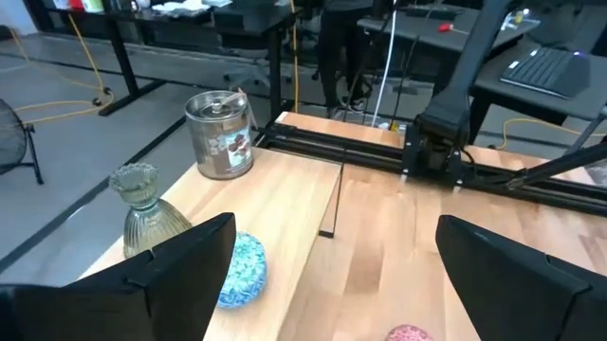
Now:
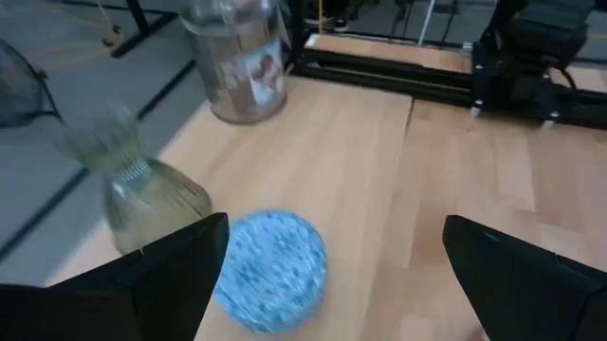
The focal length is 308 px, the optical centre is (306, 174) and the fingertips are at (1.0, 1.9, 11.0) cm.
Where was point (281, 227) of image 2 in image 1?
[238, 241]
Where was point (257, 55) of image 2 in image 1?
[233, 134]
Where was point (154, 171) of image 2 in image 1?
[159, 207]
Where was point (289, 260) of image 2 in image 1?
[242, 259]
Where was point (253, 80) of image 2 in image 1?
[229, 150]
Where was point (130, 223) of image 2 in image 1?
[137, 241]
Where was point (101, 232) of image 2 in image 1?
[115, 246]
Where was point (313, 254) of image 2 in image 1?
[257, 255]
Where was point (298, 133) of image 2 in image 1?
[259, 188]
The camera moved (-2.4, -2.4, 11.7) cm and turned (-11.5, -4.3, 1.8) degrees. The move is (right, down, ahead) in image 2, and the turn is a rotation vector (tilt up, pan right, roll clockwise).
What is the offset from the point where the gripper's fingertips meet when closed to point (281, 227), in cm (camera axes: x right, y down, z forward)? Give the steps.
Match in image 1: (238, 241)
Lens distortion: small
Without the rotation = (238, 241) rotated by (11.5, 4.3, -1.8) degrees = (264, 179)
Disparity in y = 179 − 227 = -48 px
Pixels from centre = 179 − 174 = 5 px
Depth = (focal length × move down − pixels from centre × move ahead) ÷ disparity = (308 × (-2.4) − 5 × 11.7) ÷ (-48) = (-739.2 − 58.5) ÷ (-48) = -797.7 ÷ (-48) = 16.6 cm
Right of the camera = (x − centre x) × depth ÷ focal length = (281 − 306) × 16.6 ÷ 308 = -1.3 cm
Down from the camera = (y − centre y) × depth ÷ focal length = (227 − 174) × 16.6 ÷ 308 = 2.9 cm
Offset = (right, down, depth) − fingertips = (-1.3, 2.9, 16.6) − (1.0, 1.9, 11.0) = (-2.3, 1.0, 5.6) cm
Between the fingers? no
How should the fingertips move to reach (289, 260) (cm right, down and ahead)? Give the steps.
Match in image 1: (242, 259)
Lens distortion: small
Without the rotation = (242, 259) rotated by (11.5, 4.3, -1.8) degrees = (269, 196)
Disparity in y = 196 − 260 = -64 px
Pixels from centre = 196 − 174 = 22 px
Depth = (focal length × move down − pixels from centre × move ahead) ÷ disparity = (308 × (-2.4) − 22 × 11.7) ÷ (-64) = (-739.2 − 257.4) ÷ (-64) = -996.6 ÷ (-64) = 15.6 cm
Right of the camera = (x − centre x) × depth ÷ focal length = (289 − 306) × 15.6 ÷ 308 = -0.9 cm
Down from the camera = (y − centre y) × depth ÷ focal length = (260 − 174) × 15.6 ÷ 308 = 4.4 cm
Offset = (right, down, depth) − fingertips = (-0.9, 4.4, 15.6) − (1.0, 1.9, 11.0) = (-1.9, 2.5, 4.6) cm
Between the fingers? no
